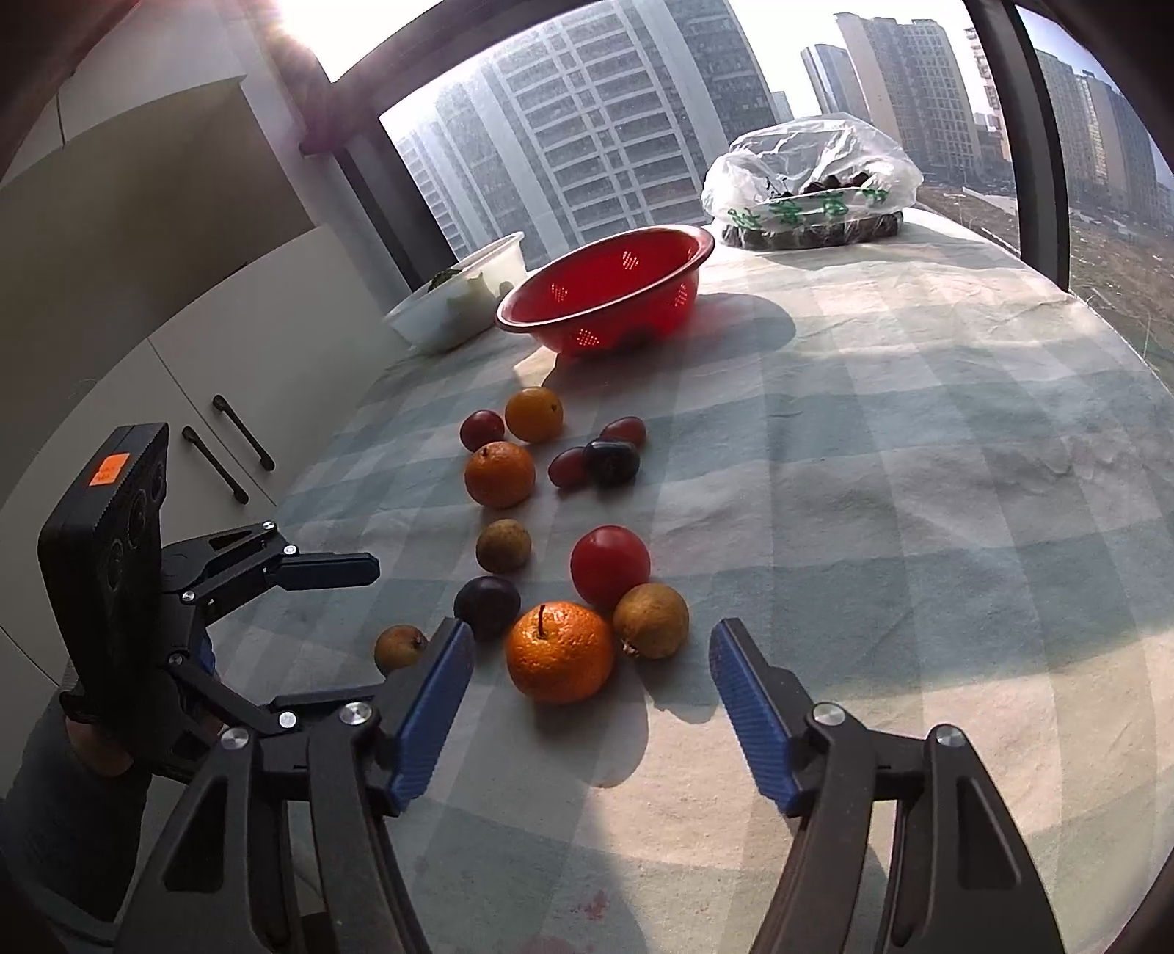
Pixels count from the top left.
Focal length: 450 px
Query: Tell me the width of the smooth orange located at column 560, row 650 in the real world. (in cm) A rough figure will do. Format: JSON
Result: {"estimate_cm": 4}
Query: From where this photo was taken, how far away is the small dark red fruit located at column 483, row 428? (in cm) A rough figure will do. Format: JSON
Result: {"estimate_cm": 30}
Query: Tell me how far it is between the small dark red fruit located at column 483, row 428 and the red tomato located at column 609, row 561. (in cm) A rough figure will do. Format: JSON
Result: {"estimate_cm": 17}
